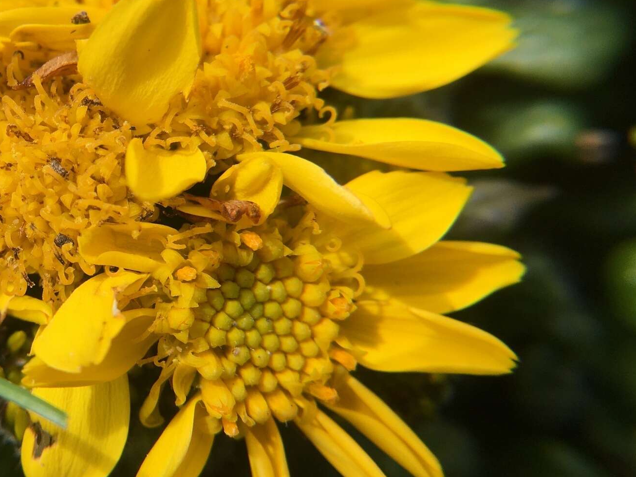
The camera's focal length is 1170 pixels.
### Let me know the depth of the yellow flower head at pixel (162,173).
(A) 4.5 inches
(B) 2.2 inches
B

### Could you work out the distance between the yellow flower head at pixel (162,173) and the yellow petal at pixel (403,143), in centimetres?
1.3 centimetres

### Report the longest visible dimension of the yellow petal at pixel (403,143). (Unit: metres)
0.011 metres

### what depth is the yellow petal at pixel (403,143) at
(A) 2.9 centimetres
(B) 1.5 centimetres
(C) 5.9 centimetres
C

